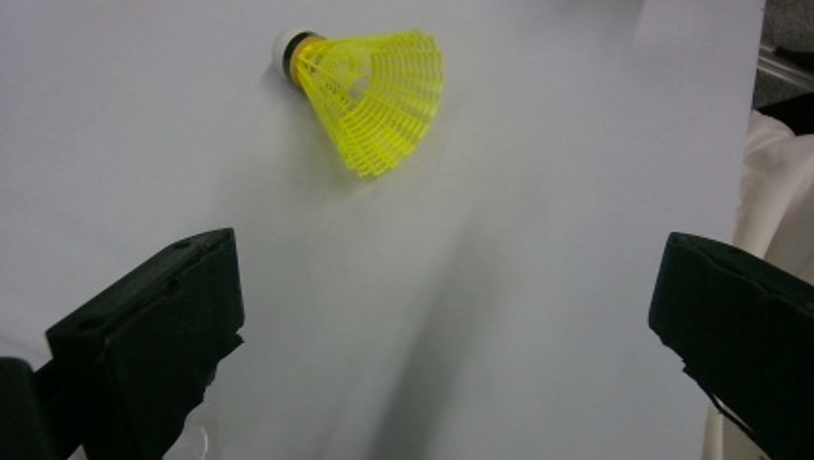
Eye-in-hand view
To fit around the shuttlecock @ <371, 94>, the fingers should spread 6.0 cm.
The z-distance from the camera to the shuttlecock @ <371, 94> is 20.5 cm.
